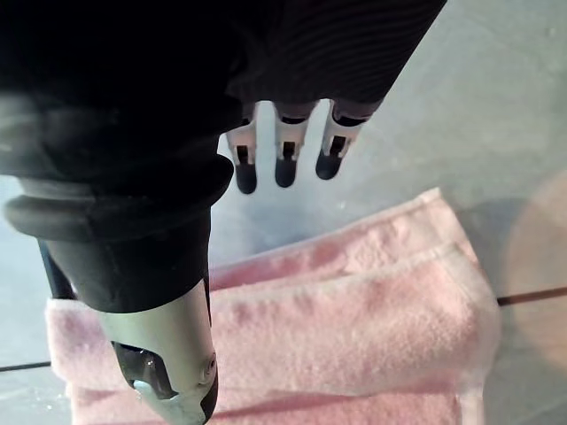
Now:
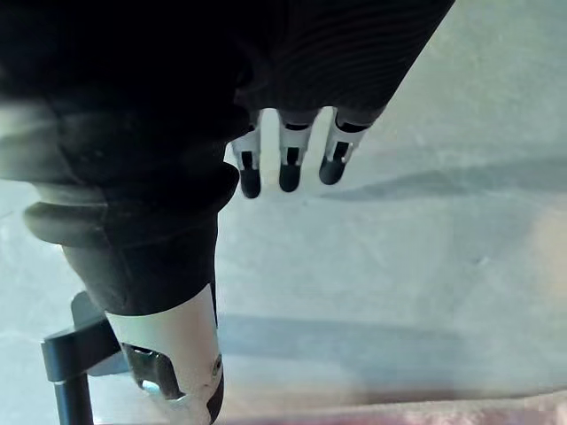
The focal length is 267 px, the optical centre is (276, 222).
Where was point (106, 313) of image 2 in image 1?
on the gripper
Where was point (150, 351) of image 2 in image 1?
on the gripper
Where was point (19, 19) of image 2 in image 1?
on the gripper
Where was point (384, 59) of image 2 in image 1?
on the gripper
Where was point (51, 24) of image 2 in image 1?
on the gripper
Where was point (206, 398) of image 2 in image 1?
on the gripper
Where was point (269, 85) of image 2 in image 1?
on the gripper
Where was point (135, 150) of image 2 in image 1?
on the gripper
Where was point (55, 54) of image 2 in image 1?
on the gripper
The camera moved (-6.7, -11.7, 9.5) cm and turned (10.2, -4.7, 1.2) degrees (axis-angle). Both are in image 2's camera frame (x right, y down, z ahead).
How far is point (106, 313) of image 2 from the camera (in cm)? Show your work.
Same point in image 1: it moves with the camera, so can't triangulate
Depth ≈ 6.7 cm
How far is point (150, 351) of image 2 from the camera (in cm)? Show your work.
Same point in image 1: it moves with the camera, so can't triangulate
Depth ≈ 7.4 cm
